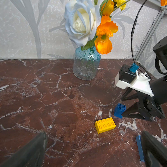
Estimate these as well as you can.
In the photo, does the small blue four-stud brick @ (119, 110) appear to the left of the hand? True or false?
False

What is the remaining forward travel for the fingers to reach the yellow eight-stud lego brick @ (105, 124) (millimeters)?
154mm

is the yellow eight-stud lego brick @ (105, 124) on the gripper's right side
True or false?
True

